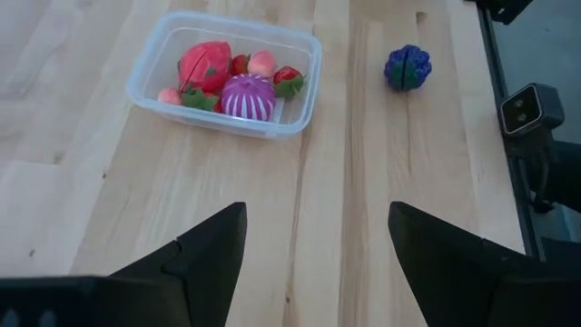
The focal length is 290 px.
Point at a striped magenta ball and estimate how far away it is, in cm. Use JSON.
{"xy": [249, 99], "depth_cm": 28.2}
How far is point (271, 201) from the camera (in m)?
0.288
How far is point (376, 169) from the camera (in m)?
0.310
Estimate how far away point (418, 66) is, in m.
0.316
